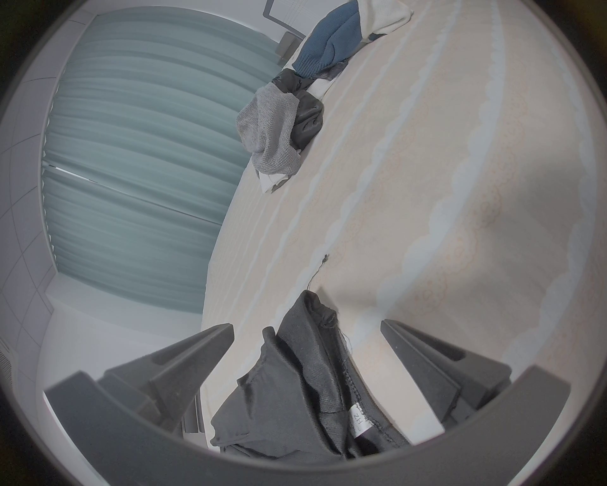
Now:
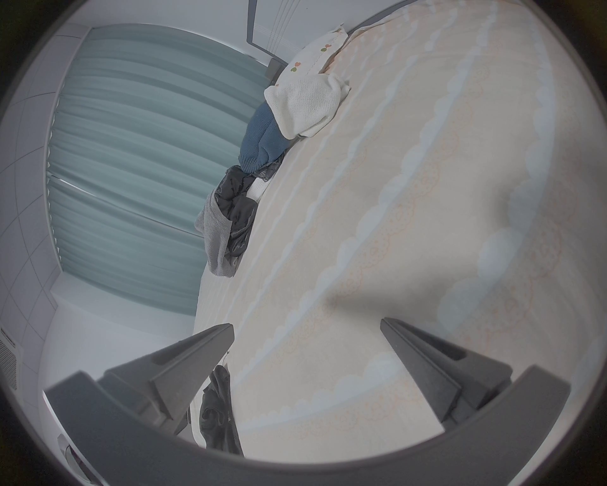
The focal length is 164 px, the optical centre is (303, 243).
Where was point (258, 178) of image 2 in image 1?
[319, 79]
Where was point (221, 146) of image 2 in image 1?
[231, 118]
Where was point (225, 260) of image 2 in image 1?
[289, 144]
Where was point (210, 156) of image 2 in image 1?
[219, 130]
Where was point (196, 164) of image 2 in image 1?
[203, 138]
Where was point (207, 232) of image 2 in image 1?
[264, 109]
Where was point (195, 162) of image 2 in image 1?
[202, 136]
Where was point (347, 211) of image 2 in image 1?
out of view
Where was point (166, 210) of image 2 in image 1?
[169, 191]
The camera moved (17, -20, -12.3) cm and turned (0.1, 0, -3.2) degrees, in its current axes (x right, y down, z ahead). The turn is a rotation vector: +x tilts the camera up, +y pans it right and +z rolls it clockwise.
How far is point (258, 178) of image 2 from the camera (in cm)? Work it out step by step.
In image 1: (319, 79)
Lens distortion: too large to triangulate
Estimated depth ≈ 39.8 cm
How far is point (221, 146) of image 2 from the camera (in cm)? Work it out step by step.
In image 1: (231, 118)
Lens distortion: too large to triangulate
Estimated depth ≈ 116.0 cm
